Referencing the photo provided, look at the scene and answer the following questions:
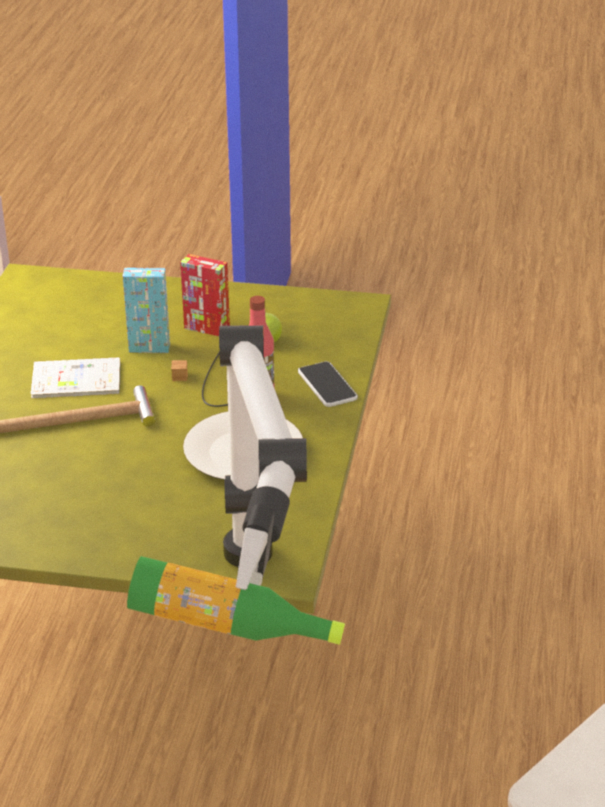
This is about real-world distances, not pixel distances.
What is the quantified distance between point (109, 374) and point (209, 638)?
73.3 centimetres

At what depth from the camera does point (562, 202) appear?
5.424 meters

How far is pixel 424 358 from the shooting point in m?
4.609

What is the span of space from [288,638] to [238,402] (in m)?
1.158

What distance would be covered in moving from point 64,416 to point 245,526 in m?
0.920

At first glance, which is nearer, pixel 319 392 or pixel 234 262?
pixel 319 392

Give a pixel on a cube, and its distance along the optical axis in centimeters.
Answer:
(179, 370), 323.0 centimeters

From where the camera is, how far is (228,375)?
2.594 meters

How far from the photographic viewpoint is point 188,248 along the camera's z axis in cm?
517.2

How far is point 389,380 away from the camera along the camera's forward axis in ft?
14.805

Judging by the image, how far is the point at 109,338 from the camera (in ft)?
11.103

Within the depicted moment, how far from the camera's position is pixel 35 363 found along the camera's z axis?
328.5 centimetres

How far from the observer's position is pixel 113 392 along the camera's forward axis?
3.206 metres

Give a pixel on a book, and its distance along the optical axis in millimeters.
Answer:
(76,377), 3239 millimeters

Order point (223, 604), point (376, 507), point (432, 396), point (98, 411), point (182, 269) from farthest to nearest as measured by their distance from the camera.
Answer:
point (432, 396) > point (376, 507) > point (182, 269) > point (98, 411) > point (223, 604)

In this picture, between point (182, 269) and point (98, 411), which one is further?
point (182, 269)

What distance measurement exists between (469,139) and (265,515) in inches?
152.32

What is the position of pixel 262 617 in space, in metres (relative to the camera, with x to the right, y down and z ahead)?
(-0.055, 0.295, 2.164)

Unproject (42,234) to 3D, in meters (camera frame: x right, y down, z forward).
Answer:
(-0.869, -0.566, 5.262)
